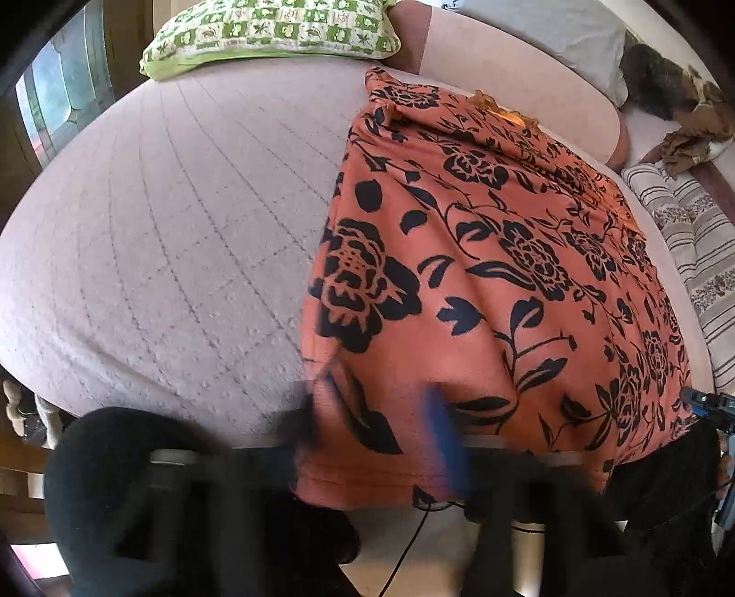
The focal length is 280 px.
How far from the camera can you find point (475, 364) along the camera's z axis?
0.329ft

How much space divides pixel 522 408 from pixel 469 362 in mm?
33

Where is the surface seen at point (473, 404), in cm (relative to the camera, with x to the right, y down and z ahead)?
(3.9, 3.4, 9.6)

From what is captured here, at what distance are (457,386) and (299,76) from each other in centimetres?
38.7

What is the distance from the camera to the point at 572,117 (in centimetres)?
45.7

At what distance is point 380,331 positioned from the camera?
0.11 metres

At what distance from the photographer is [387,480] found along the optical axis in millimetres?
77

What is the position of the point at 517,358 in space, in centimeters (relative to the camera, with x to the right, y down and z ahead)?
(6.6, 2.0, 11.1)

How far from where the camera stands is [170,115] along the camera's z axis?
175mm

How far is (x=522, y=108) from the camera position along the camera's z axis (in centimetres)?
48.4

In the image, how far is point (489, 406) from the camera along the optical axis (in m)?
0.10

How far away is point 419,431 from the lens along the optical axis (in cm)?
8.8

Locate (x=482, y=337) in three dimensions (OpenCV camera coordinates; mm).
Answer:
(45, 9, 105)

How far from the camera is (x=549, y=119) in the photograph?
19.06 inches
